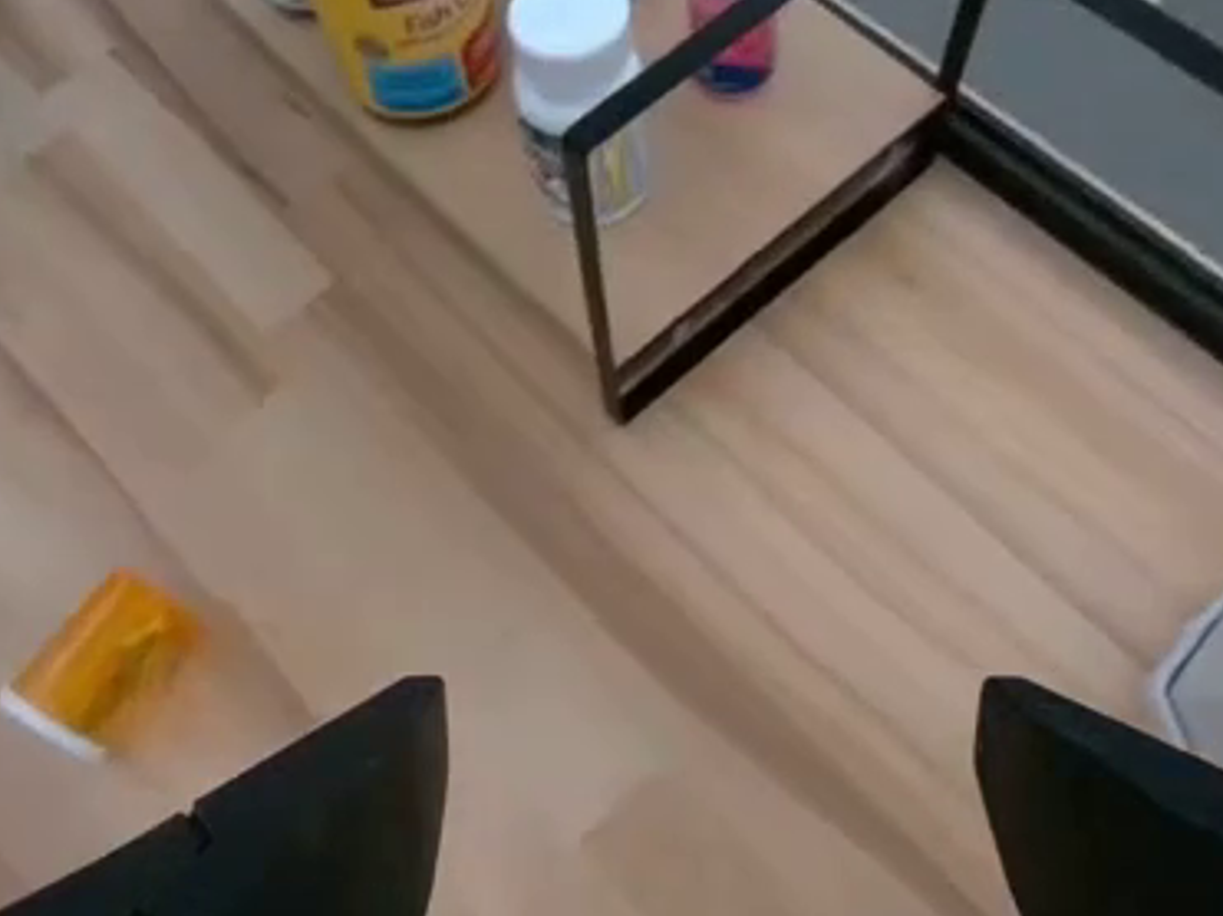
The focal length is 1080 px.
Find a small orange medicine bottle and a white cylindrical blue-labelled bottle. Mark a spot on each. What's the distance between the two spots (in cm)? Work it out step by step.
Small orange medicine bottle: pixel (117, 647), depth ~ 41.9 cm
White cylindrical blue-labelled bottle: pixel (571, 11), depth ~ 37.7 cm
Gap in the image plane ~ 29.2 cm
Depth gap = 41.9 - 37.7 = 4.2 cm
Distance = sqrt(gap in the image plane**2 + depth gap**2) = sqrt(29.2**2 + 4.2**2) = 29.5 cm
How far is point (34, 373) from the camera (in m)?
0.501
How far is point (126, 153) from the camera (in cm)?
54.5
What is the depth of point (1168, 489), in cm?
44.9
